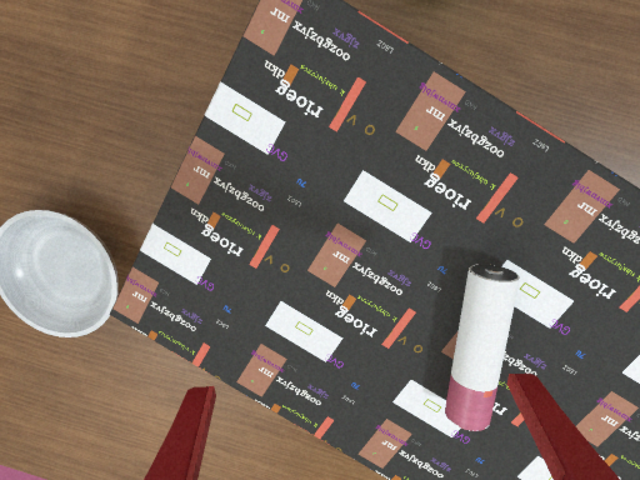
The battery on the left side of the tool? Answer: No.
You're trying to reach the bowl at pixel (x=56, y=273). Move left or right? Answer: Left, judging by the image.
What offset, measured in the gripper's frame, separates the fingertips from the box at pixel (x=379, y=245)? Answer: 0.014 meters to the right, 0.006 meters up and 0.068 meters forward to reach the box.
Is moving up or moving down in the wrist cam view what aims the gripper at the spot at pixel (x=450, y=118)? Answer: The answer is up.
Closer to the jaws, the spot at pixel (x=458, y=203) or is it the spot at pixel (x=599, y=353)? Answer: The spot at pixel (x=458, y=203) is the closer one.
